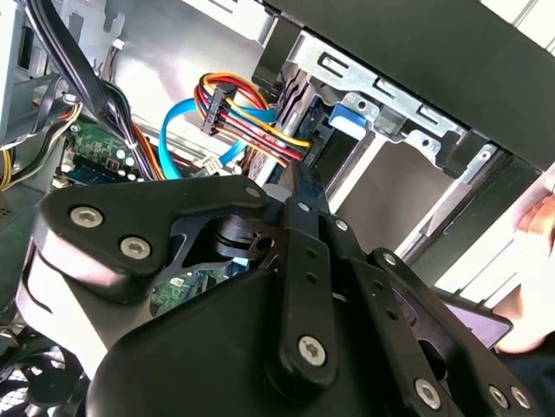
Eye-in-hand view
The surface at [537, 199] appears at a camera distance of 14 in.
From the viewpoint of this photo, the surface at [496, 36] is 5 in away.
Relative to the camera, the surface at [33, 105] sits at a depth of 9 in.
